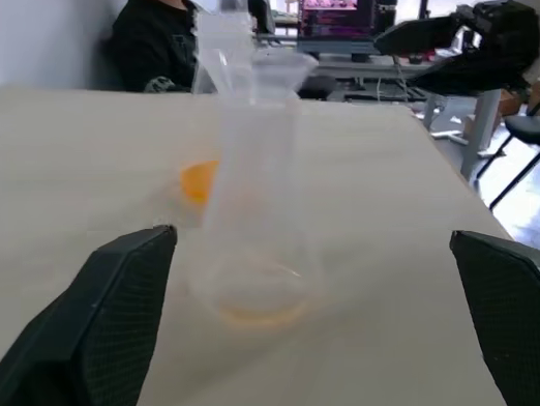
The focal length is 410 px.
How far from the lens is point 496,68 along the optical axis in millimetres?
302

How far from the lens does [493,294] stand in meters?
0.081

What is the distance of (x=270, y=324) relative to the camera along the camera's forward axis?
245 millimetres

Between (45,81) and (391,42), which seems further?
(45,81)

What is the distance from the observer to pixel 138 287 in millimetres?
76

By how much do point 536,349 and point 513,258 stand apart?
0.017 m

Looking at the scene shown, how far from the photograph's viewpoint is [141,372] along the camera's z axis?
0.077 metres

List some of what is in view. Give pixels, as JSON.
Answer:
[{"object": "funnel", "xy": [281, 67]}]

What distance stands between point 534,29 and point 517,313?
30.7 cm

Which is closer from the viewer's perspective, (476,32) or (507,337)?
(507,337)

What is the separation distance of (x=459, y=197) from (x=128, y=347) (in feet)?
1.387

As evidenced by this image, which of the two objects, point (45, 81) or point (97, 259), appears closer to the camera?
point (97, 259)

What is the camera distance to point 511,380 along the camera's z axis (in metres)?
0.073

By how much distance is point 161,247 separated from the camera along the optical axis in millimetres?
93

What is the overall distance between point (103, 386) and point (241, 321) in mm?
189

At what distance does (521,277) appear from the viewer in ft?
0.234

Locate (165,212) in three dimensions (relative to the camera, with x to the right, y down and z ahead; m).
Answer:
(-0.093, 0.009, 0.369)

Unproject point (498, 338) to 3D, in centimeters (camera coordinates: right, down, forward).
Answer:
(4.6, 2.7, 7.8)
